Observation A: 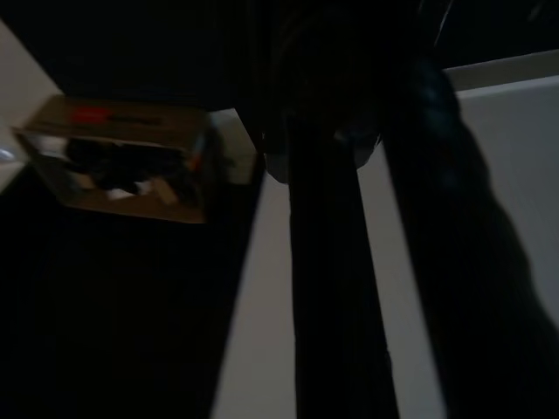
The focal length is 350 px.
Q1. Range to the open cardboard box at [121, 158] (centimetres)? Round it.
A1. about 81 centimetres

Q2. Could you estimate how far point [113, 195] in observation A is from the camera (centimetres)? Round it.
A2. about 94 centimetres

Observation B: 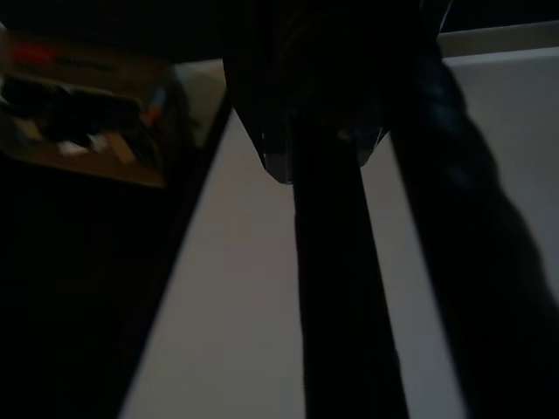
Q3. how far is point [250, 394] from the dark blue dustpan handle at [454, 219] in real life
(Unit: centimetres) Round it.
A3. about 36 centimetres

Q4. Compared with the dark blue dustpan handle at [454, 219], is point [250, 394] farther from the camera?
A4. yes

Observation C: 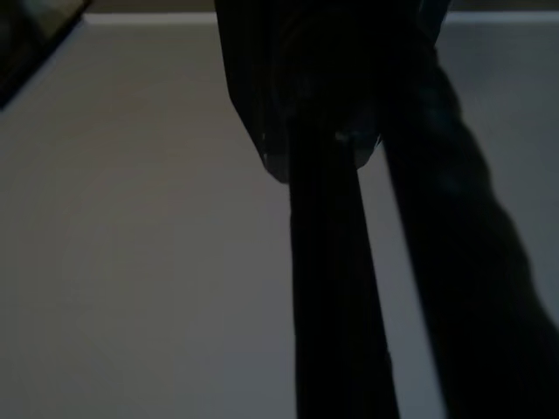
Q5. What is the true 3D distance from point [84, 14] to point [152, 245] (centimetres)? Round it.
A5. about 55 centimetres

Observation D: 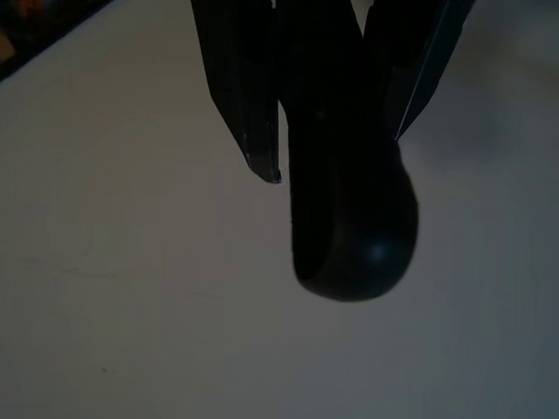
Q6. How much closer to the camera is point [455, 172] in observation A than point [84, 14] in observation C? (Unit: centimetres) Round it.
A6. 60 centimetres

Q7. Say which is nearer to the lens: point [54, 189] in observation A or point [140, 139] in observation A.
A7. point [140, 139] in observation A

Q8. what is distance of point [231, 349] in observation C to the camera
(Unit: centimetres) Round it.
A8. about 34 centimetres

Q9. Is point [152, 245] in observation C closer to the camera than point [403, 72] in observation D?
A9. no

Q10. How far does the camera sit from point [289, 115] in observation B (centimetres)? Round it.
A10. about 7 centimetres

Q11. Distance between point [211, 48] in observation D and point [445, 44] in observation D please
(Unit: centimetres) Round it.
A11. about 4 centimetres

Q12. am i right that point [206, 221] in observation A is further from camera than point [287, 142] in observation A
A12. yes

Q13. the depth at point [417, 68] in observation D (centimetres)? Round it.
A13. about 7 centimetres

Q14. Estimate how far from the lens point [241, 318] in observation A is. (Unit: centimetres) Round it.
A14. about 48 centimetres

